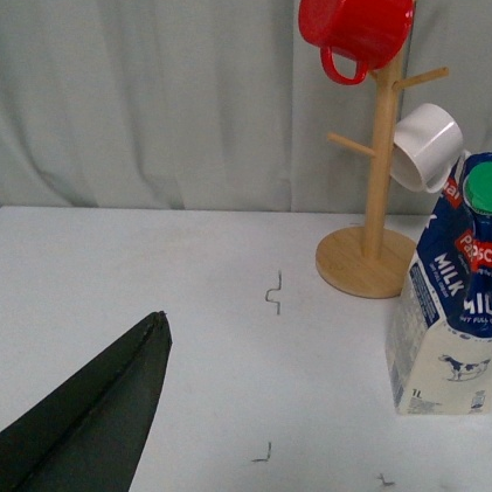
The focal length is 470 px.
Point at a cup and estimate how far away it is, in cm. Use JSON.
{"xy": [353, 12], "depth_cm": 35.0}
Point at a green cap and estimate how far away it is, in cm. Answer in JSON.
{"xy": [491, 185], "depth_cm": 28.0}
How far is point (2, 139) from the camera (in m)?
0.56
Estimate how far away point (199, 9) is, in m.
0.47
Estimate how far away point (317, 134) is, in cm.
54.8
